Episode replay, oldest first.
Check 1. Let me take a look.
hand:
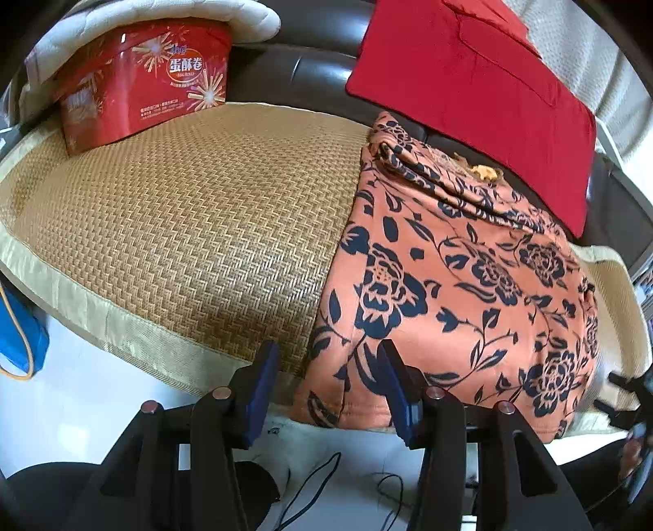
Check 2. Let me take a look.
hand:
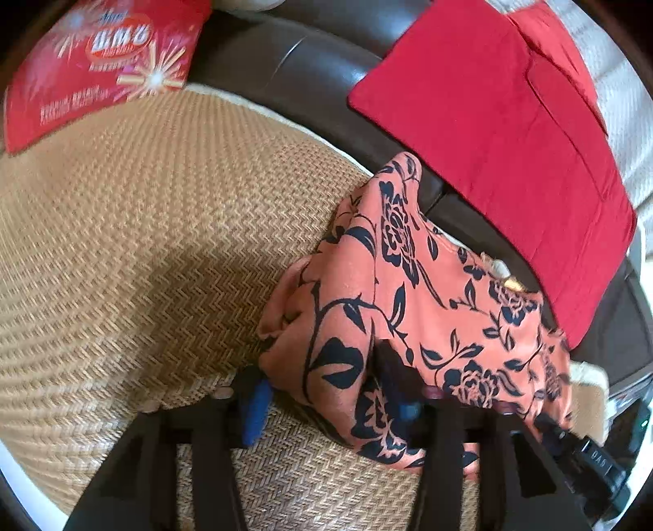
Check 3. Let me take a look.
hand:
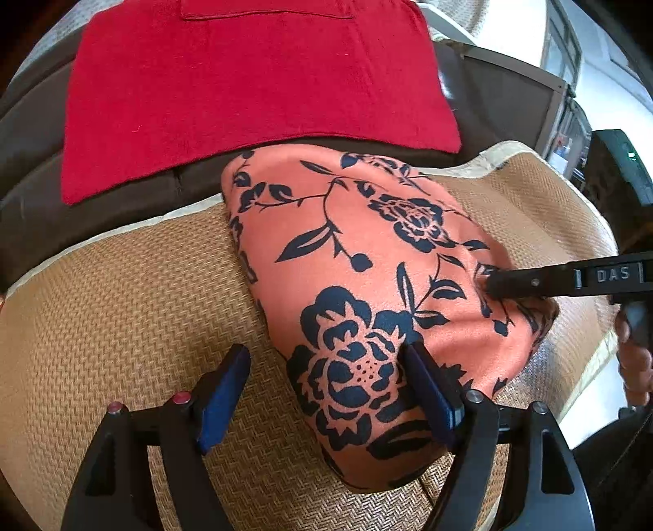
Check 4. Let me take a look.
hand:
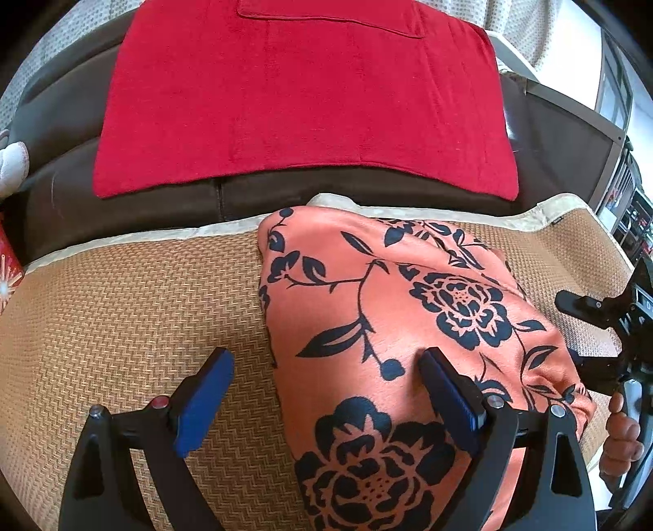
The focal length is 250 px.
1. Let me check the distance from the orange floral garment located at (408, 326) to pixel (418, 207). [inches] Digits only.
14.4
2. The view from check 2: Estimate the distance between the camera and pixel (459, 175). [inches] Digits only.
14.1
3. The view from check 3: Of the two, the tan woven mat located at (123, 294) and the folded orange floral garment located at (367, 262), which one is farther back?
tan woven mat
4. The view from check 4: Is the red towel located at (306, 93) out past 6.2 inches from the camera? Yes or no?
yes
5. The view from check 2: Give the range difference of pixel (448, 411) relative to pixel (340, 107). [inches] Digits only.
-10.6
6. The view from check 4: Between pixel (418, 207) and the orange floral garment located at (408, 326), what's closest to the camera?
orange floral garment located at (408, 326)
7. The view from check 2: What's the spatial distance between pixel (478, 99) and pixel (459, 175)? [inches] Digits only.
6.5
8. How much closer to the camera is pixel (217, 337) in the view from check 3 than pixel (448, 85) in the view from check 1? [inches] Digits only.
9.0
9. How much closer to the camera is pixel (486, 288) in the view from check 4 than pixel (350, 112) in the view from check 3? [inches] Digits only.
8.9
